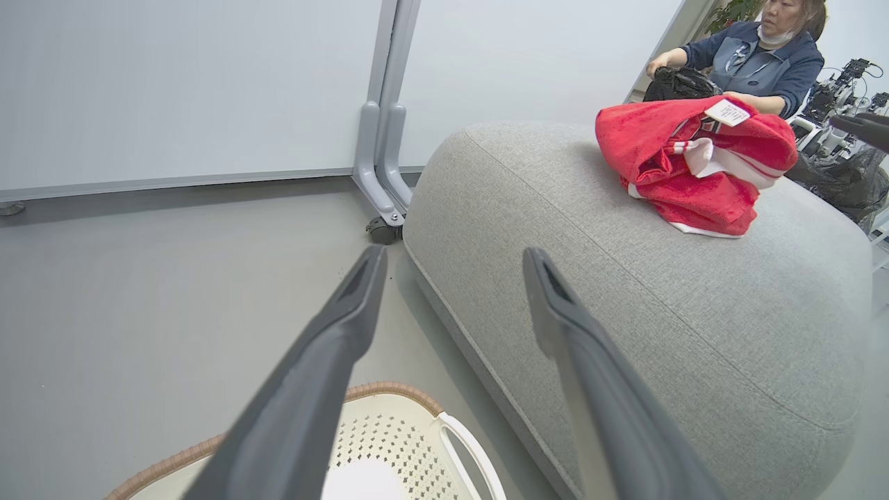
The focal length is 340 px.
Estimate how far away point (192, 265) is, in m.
0.556
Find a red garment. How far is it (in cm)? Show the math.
Pixel: (696, 164)
Edges: (632, 104), (758, 194)
Span in the image = sqrt((758 - 632)^2 + (194 - 104)^2) = 155 px
Physical span ≈ 16.6 cm
Distance = focal length * physical span / span in the image = 340 * 16.6 / 155 = 36.4 cm
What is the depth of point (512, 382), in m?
0.407
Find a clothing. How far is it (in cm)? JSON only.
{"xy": [764, 73], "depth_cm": 136.5}
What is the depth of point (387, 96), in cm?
72.2
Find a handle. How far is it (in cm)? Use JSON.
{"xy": [449, 422], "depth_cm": 33.1}
